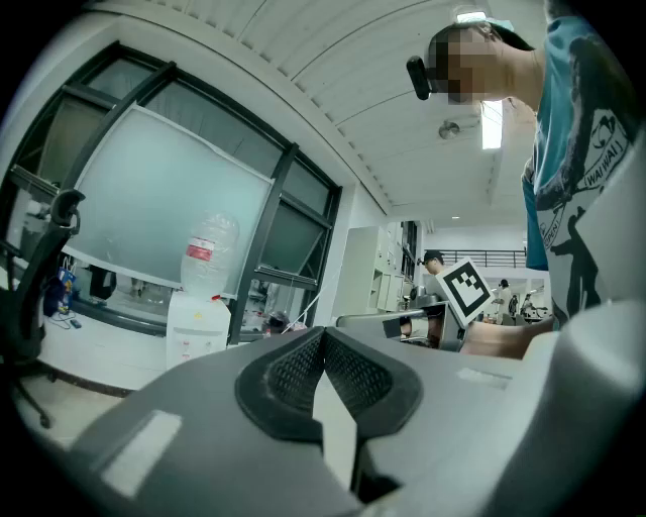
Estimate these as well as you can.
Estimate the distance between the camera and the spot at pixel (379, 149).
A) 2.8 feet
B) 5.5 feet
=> B
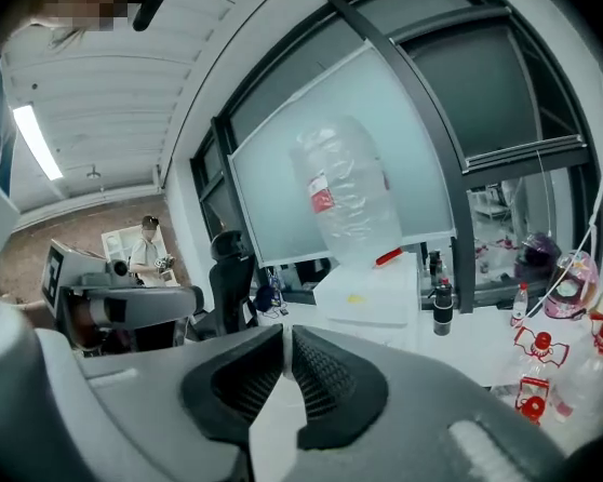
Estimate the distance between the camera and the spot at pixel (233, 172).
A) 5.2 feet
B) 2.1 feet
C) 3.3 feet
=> A
